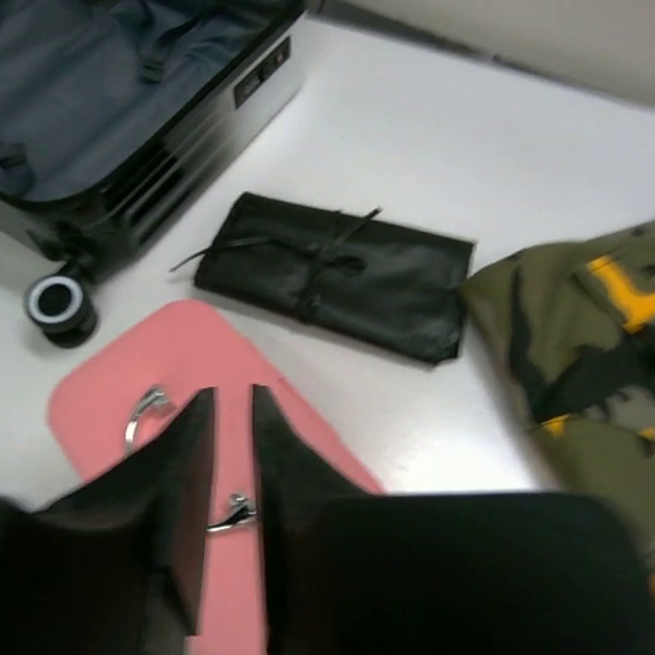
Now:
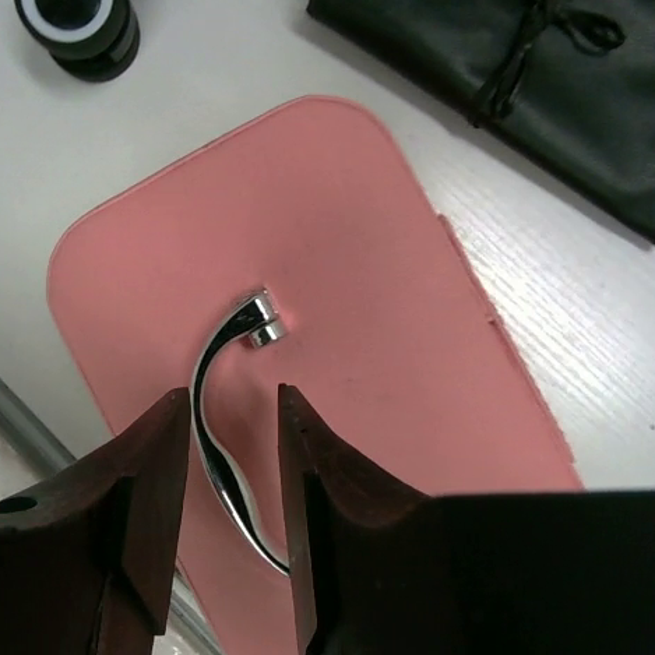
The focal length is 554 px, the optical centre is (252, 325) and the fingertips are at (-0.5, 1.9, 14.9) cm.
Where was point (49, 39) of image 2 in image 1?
[44, 323]
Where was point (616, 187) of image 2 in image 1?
[392, 337]
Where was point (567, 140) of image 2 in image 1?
[355, 318]
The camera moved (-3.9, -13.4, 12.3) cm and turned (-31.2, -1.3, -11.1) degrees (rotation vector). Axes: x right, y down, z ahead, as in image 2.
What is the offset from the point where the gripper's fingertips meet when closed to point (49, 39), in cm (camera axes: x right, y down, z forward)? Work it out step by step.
In image 1: (44, 323)
Lens distortion: small
Corrected for the turn = (44, 323) rotated by (31.2, 1.3, 11.1) degrees = (58, -61)
Disparity in y = -61 − 39 = -100 px
Pixels from centre = -61 − 325 = -386 px
Depth = (focal length × move down − pixels from centre × move ahead) ÷ disparity = (554 × (-13.4) − (-386) × 12.3) ÷ (-100) = (-7423.6 − (-4747.8)) ÷ (-100) = -2675.8 ÷ (-100) = 26.8 cm
Right of the camera ≈ -9.9 cm
Down from the camera ≈ -14.0 cm
Offset = (right, down, depth) − fingertips = (-9.9, -14.0, 26.8) − (-0.5, 1.9, 14.9) = (-9.4, -15.9, 11.9) cm
Would the fingertips close on that exact spot? no
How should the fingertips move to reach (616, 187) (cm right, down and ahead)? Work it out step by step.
In image 1: (392, 337)
Lens distortion: small
Corrected for the turn = (392, 337) rotated by (31.2, 1.3, 11.1) degrees = (453, 42)
Disparity in x = 453 − 616 = -163 px
Pixels from centre = 453 − 252 = 201 px
Depth = (focal length × move right − pixels from centre × move ahead) ÷ disparity = (554 × (-3.9) − 201 × 12.3) ÷ (-163) = (-2160.6 − 2472.3) ÷ (-163) = -4632.9 ÷ (-163) = 28.4 cm
Right of the camera ≈ 18.9 cm
Down from the camera ≈ -7.1 cm
Offset = (right, down, depth) − fingertips = (18.9, -7.1, 28.4) − (-0.5, 1.9, 14.9) = (19.4, -9.0, 13.5) cm
Would the fingertips close on that exact spot? no
